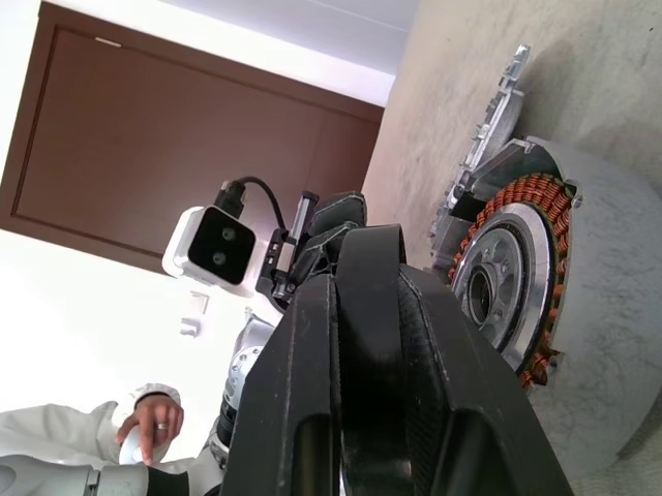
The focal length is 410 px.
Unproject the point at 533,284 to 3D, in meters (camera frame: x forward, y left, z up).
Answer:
(0.119, -0.060, -0.011)

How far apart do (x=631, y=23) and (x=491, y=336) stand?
136mm

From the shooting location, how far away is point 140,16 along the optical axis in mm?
1165

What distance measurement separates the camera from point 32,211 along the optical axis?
121.1cm

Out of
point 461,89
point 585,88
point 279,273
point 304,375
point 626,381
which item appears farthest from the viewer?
point 461,89

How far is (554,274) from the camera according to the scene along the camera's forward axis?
11.1 centimetres

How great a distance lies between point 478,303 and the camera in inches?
6.31

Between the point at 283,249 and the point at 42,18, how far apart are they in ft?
4.431

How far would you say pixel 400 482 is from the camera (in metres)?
0.071

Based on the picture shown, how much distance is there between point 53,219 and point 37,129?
10.46 inches

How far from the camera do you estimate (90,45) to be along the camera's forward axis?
3.811 ft

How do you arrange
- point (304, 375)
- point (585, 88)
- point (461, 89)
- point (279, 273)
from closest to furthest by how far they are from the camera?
point (304, 375) → point (585, 88) → point (279, 273) → point (461, 89)

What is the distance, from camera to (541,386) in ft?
0.348

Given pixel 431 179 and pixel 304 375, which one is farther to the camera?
pixel 431 179

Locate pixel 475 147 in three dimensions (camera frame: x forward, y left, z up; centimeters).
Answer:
(21.3, -7.7, 5.3)

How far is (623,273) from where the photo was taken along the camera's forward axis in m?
0.103

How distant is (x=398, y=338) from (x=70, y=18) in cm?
146.6

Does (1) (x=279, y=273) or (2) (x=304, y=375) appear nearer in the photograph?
(2) (x=304, y=375)

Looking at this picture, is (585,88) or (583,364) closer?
(583,364)

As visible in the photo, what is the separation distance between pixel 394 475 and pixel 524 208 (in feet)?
0.342

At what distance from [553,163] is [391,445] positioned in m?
0.118

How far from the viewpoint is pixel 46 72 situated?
1156 mm

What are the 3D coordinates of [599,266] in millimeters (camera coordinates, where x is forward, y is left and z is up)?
(105, -70, -5)
